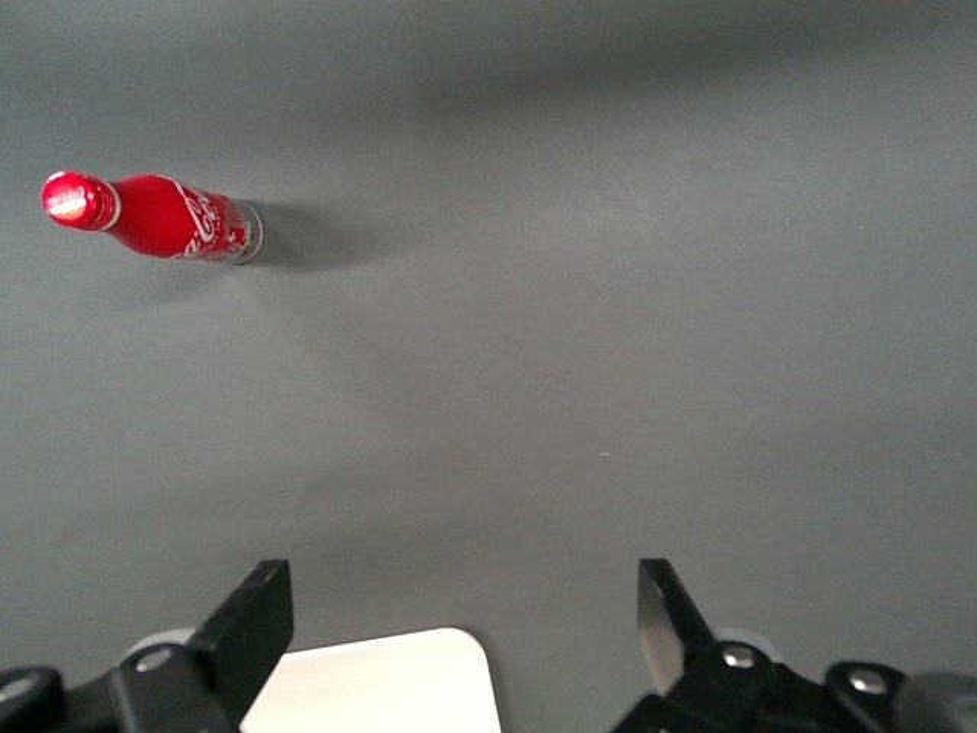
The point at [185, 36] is 0.0 cm above the tabletop.
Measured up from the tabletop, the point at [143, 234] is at 13.6 cm.
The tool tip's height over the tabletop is 34.6 cm.
